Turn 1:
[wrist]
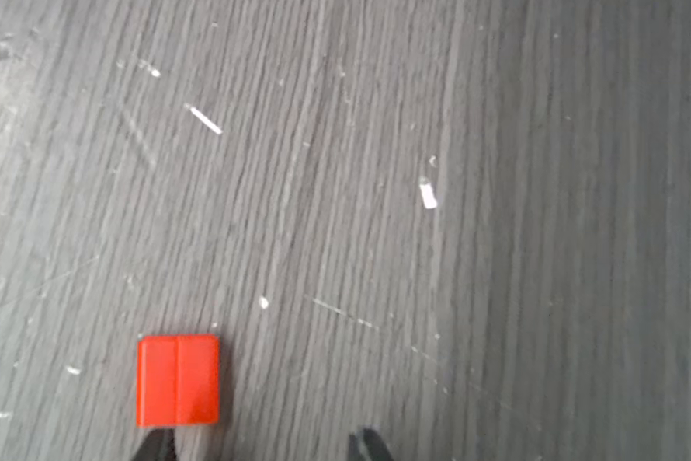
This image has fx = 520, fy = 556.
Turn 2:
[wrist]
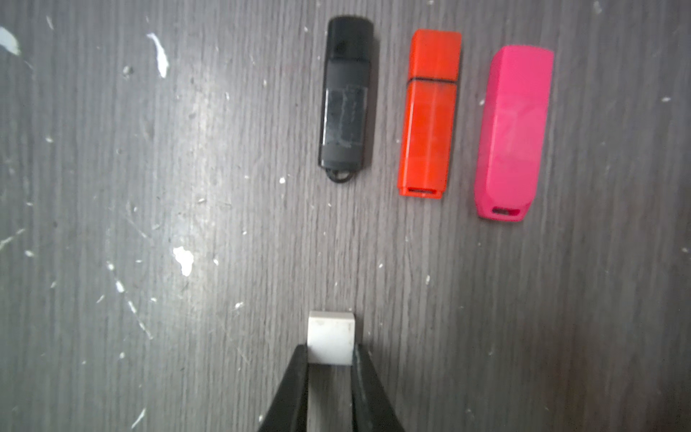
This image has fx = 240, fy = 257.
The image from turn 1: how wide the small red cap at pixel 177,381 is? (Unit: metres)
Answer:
roughly 0.017 metres
